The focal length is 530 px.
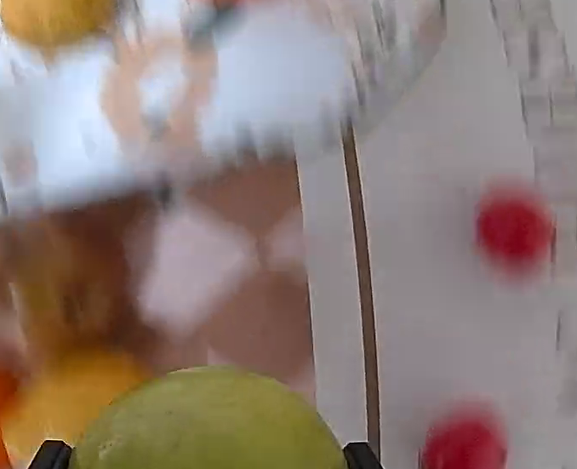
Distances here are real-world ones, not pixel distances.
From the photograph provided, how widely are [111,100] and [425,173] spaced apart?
0.485 feet

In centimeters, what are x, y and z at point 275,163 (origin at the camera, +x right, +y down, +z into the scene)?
(-0.5, -3.0, 22.1)

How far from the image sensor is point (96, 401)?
169 mm

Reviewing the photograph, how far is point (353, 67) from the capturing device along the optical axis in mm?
206

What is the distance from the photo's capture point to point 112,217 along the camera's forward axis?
0.24m

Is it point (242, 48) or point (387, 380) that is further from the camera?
point (242, 48)

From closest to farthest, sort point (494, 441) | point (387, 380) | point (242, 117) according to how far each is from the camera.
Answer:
point (494, 441)
point (387, 380)
point (242, 117)

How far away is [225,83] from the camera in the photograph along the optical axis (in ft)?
0.73

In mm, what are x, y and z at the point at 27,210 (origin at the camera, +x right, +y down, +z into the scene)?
(-119, -14, 222)

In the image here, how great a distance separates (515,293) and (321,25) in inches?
5.27

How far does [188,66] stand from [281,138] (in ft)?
0.23

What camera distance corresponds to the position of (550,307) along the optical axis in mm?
182

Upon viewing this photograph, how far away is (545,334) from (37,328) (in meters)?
0.19

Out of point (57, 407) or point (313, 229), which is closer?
point (57, 407)

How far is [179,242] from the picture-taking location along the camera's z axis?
226 millimetres

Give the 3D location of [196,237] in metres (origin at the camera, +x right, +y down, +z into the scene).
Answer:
(-0.040, 0.001, 0.224)

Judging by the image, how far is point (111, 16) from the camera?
239mm

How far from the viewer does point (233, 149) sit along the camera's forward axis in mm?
198

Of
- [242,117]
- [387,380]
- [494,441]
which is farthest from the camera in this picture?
[242,117]

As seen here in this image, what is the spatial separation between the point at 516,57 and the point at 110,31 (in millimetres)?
194

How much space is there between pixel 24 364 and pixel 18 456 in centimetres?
9.0

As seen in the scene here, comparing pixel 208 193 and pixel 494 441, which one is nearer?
pixel 494 441

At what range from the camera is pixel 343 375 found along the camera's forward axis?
19.9 centimetres
